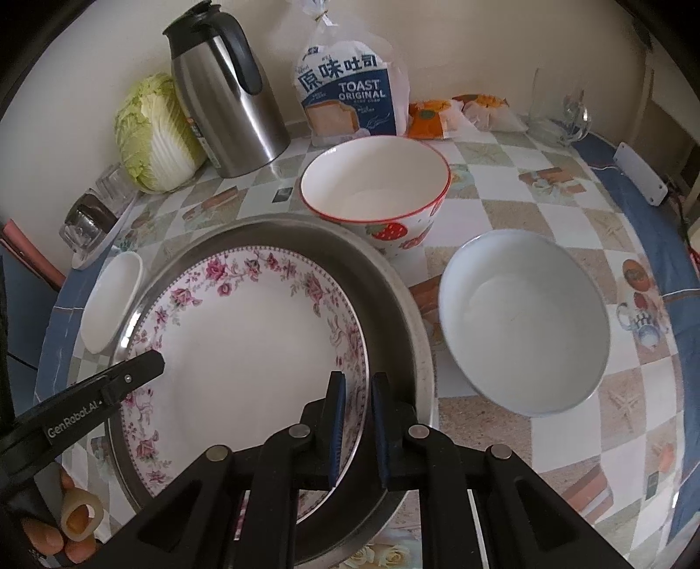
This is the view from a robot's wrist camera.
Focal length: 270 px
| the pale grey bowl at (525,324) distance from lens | 6.0 in |
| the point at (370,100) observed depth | 9.5 in |
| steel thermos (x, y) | (228,96) |
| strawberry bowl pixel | (376,188) |
